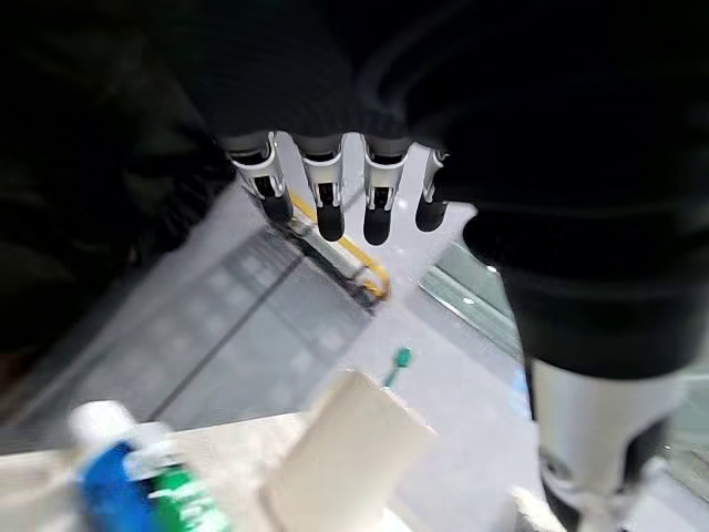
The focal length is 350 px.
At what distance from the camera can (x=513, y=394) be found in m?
0.59

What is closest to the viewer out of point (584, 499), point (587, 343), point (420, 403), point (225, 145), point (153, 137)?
point (587, 343)

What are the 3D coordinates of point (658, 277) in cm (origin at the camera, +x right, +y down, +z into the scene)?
(4.5, -0.2, 5.3)

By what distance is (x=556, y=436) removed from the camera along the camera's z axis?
3.21 inches

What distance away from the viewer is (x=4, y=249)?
1.396 ft

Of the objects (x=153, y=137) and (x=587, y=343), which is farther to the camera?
(x=153, y=137)

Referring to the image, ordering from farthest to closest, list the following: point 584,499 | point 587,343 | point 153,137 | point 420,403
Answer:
1. point 420,403
2. point 153,137
3. point 584,499
4. point 587,343

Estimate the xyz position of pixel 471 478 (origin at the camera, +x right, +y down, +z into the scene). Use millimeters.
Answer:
(175, 306, 560)

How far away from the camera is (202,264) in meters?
0.68

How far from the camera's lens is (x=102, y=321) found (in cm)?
64.6

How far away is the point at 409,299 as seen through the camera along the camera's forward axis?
0.65m

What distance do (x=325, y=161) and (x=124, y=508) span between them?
0.565 feet

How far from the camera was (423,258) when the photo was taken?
2.195ft

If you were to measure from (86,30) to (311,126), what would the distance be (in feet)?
1.69

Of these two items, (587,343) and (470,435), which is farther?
(470,435)

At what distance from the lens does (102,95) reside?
429mm

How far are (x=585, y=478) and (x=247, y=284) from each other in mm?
642

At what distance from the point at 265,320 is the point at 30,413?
42.8 cm

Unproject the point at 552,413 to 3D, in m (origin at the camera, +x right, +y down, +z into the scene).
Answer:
(0.043, 0.029, 0.080)

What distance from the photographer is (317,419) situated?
0.918 ft

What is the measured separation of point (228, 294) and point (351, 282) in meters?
0.24

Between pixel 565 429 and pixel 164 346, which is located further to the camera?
pixel 164 346

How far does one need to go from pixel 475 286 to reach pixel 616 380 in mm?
604
